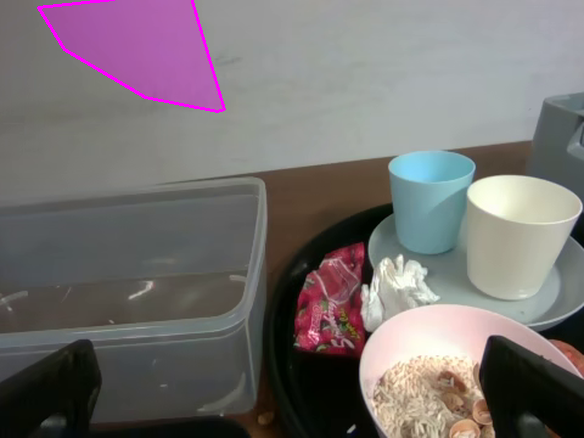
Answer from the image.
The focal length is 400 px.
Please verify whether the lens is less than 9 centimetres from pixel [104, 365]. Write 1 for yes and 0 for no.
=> 0
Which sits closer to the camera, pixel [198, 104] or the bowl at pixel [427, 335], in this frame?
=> Going with the bowl at pixel [427, 335].
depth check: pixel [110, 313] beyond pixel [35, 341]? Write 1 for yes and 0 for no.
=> 1
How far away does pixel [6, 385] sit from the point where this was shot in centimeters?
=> Roughly 7.0 centimetres.
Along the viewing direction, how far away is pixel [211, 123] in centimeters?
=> It's 58.7 centimetres away.
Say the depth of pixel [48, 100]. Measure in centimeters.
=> The depth is 55.6 centimetres.
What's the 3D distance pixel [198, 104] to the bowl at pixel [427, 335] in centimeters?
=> That's roughly 45.4 centimetres.
